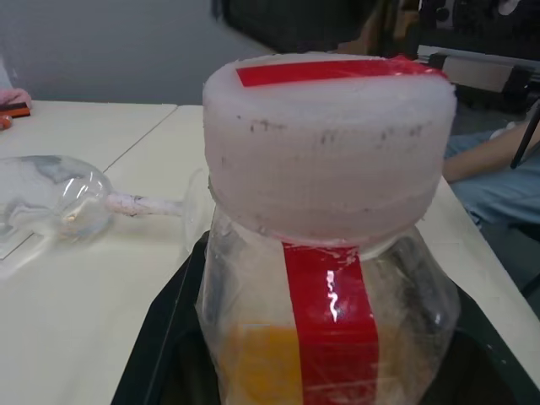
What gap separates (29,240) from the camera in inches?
11.28

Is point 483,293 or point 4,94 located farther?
point 4,94

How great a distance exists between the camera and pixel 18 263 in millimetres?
262

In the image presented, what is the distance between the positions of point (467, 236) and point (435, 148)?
27.2 centimetres

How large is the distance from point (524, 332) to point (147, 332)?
244 mm

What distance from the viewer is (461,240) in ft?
0.932

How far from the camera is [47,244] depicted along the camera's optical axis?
282 millimetres

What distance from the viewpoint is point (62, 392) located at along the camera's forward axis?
0.579 feet

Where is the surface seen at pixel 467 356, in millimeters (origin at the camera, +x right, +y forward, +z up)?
(37, 62, -29)

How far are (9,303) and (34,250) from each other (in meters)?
0.057

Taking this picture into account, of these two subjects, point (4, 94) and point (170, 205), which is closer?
point (170, 205)

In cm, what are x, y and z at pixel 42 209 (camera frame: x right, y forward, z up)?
(-18.1, 26.0, -0.5)

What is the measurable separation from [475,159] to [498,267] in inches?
28.68

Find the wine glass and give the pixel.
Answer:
(51,202)

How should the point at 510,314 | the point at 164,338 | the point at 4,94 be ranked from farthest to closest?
the point at 4,94, the point at 510,314, the point at 164,338

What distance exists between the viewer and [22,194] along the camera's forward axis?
261mm

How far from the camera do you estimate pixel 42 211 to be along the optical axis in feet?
0.851

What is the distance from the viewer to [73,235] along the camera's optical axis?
27.9cm
